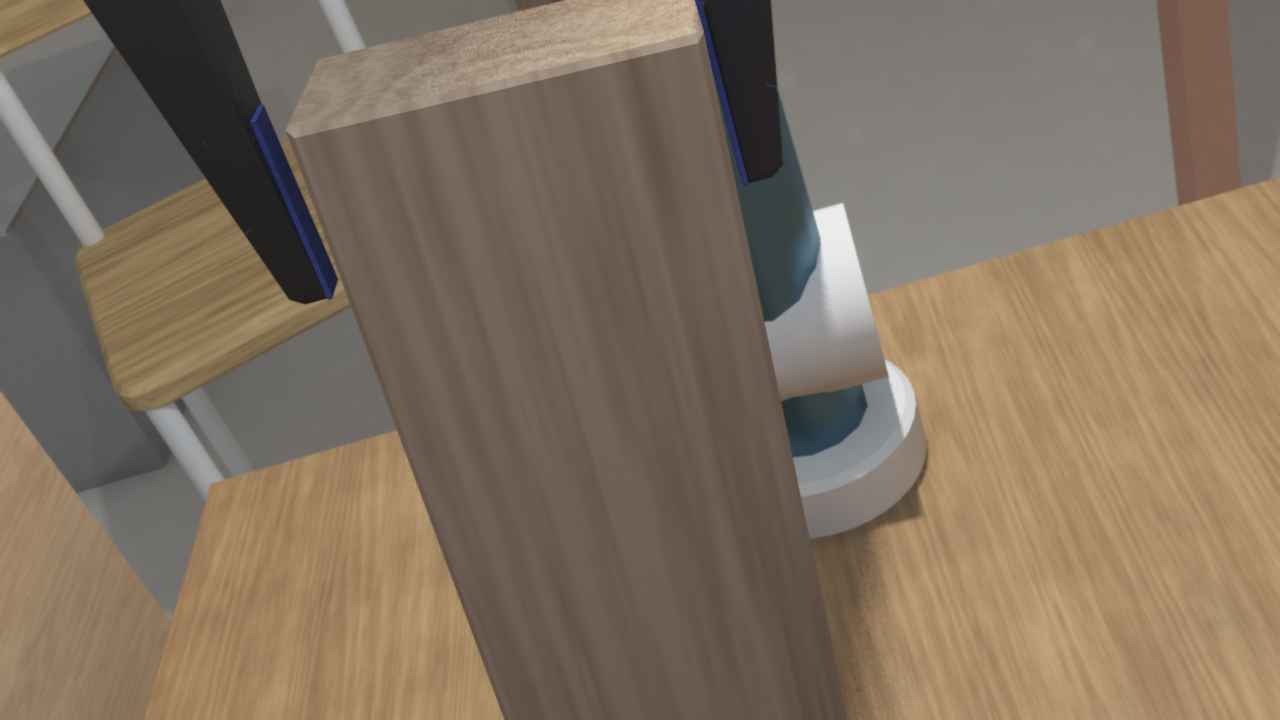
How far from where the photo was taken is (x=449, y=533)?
221 mm

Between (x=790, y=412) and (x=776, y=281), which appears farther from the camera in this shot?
(x=790, y=412)

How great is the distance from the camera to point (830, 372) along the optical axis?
0.63 m

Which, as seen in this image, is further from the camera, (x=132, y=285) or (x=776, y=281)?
(x=132, y=285)

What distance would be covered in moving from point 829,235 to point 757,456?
16.39 inches

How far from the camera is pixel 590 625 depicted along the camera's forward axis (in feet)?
0.76

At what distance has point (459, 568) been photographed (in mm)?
224

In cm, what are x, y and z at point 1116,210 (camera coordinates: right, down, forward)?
(63.4, -19.9, 192.3)

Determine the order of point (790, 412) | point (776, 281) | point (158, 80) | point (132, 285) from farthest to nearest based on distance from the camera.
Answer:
point (132, 285) → point (790, 412) → point (776, 281) → point (158, 80)

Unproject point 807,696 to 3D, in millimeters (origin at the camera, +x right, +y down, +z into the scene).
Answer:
(28, 56, 241)

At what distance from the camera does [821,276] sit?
0.61 metres

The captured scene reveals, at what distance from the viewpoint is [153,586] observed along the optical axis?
1.93 meters

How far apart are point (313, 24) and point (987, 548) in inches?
122.72

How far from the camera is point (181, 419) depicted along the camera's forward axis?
1.45 meters

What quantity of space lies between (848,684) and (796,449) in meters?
0.12

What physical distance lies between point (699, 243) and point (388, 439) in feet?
2.19

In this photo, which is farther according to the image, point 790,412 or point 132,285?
point 132,285

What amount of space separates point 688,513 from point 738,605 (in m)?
0.02

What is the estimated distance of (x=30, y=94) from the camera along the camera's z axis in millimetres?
2320

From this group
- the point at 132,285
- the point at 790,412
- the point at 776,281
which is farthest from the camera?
the point at 132,285

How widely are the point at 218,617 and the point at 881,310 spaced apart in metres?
0.39

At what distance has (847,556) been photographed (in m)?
0.66

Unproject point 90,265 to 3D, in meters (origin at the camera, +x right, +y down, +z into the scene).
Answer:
(-0.635, -0.109, 1.671)
